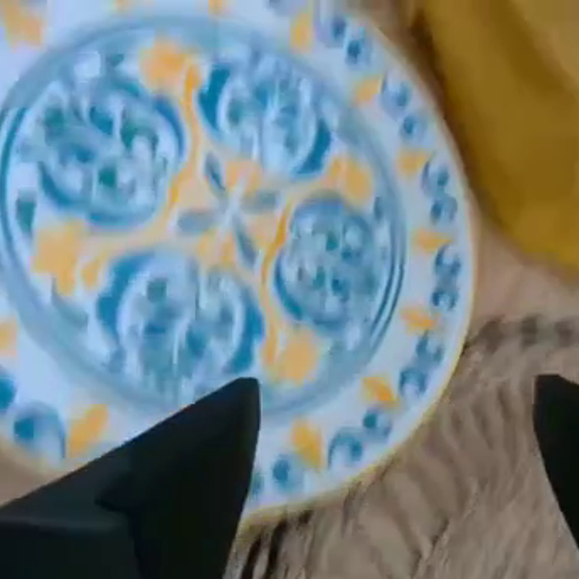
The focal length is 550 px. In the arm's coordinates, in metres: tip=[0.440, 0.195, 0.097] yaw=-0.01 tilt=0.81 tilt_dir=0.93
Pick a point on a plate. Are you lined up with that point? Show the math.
Plate: at (167, 238)
Spot straight below the gripper: (241, 427)
Gap right in the picture ≈ -0.029 m
Gap up in the picture ≈ 0.061 m
Picture right, in the arm's axes = (cos(yaw), sin(yaw)) = (cos(-0.01), sin(-0.01)) = (1.000, -0.010)
Picture up, in the arm's axes = (-sin(yaw), cos(yaw)) = (0.010, 1.000)
Move = gap right × picture right + gap up × picture up = -0.029 × (1.000, -0.010) + 0.061 × (0.010, 1.000) = (-0.028, 0.061) m
Target = tip + move = (0.440, 0.195) + (-0.028, 0.061) = (0.412, 0.256) m
Length of the move = √((-0.028)² + 0.061²) = 0.067 m
Lined up (within 0.02 m)? 0.067 ≥ 0.02, so no
